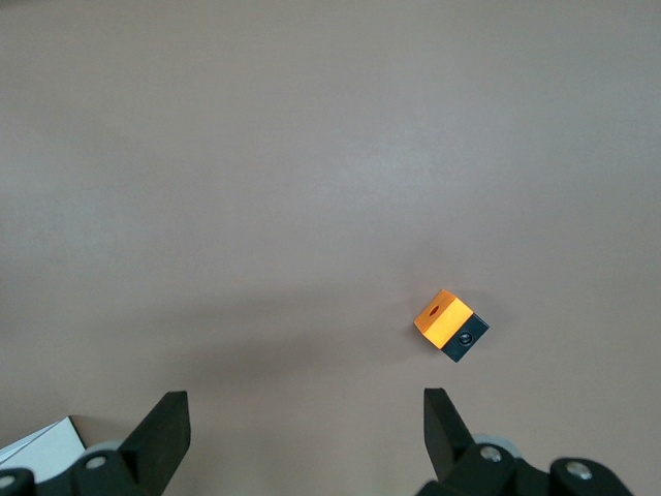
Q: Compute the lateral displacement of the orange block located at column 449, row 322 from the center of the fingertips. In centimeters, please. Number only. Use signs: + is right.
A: 17.9
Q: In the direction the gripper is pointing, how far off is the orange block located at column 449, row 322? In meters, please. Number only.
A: 0.389
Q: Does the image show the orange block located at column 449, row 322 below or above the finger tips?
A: above
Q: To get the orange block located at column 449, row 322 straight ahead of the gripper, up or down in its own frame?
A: down
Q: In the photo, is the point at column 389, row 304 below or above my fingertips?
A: above
